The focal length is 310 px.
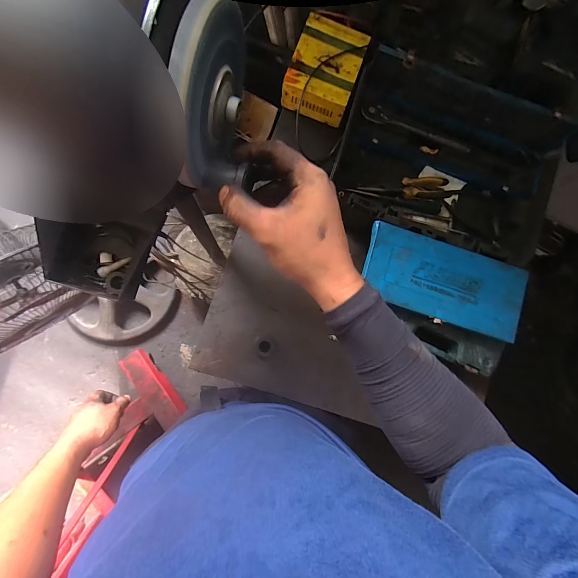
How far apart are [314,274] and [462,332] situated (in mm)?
494

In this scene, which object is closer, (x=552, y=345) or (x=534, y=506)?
(x=534, y=506)

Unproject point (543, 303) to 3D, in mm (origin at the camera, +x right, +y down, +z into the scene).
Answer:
(1421, 85, 1724)

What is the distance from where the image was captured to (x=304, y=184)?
0.873 ft

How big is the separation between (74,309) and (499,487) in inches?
32.49

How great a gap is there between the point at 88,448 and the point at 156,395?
683 mm

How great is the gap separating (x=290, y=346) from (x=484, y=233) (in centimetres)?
51.5

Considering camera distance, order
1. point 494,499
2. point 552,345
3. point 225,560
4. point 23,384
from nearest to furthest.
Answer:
point 225,560, point 494,499, point 23,384, point 552,345

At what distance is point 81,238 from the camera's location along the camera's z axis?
43.8 cm

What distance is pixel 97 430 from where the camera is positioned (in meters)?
0.512

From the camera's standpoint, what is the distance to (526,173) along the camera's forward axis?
26.53 inches

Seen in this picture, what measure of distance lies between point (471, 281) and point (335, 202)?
0.465 m

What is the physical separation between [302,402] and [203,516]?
446 mm

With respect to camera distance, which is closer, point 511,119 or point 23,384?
point 511,119

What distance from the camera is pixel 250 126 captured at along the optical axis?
3.937ft

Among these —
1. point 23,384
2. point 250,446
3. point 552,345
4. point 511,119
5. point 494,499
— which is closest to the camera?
point 494,499

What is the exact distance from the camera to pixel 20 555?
315 millimetres

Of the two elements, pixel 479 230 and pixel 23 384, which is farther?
pixel 23 384

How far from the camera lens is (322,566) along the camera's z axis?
188 millimetres

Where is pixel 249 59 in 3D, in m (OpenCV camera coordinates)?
(-0.131, -0.767, 1.058)

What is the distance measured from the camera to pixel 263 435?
345 millimetres

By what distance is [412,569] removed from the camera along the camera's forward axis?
176mm

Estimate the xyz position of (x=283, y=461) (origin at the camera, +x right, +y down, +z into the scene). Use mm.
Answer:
(-5, 169, 305)
